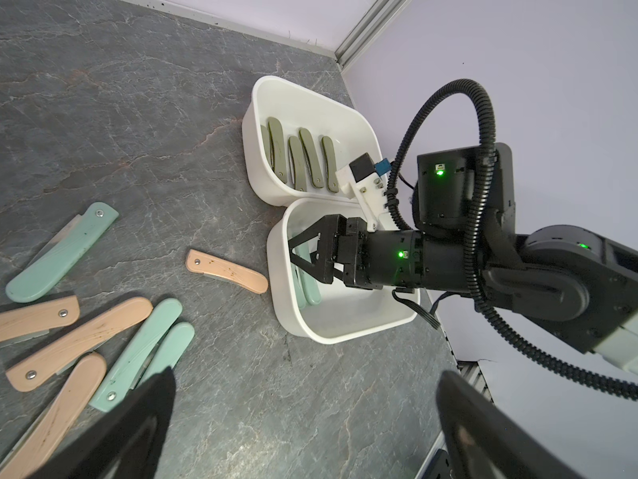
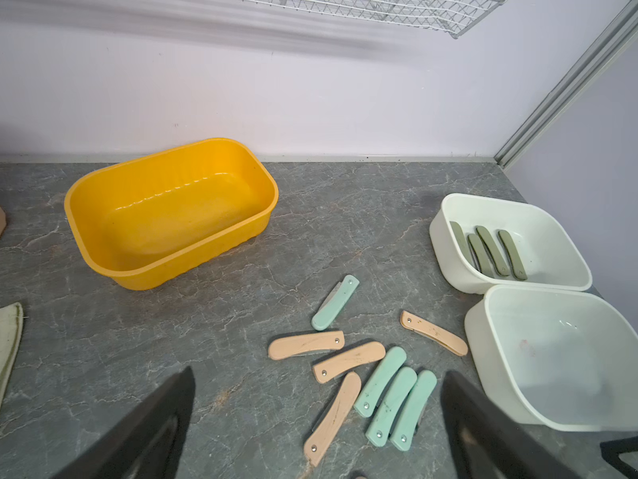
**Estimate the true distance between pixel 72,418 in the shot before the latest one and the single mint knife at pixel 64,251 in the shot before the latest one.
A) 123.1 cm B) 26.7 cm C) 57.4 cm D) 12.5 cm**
D)

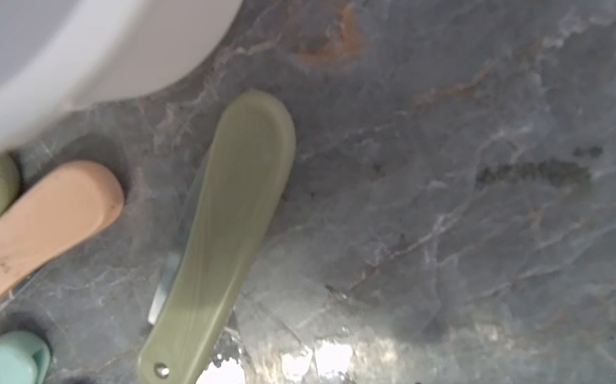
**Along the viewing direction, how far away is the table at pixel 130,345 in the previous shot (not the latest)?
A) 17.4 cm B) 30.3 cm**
B)

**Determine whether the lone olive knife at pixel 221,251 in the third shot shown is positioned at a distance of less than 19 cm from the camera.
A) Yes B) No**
A)

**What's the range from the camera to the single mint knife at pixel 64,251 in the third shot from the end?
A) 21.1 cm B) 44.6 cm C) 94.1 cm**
A)

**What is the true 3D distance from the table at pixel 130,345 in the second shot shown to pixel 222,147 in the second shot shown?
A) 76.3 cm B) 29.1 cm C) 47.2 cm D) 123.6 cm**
B)

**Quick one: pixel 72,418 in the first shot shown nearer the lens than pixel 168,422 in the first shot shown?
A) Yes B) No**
B)

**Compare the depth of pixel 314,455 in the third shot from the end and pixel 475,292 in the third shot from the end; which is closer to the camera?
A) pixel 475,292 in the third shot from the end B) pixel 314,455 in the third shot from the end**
A)

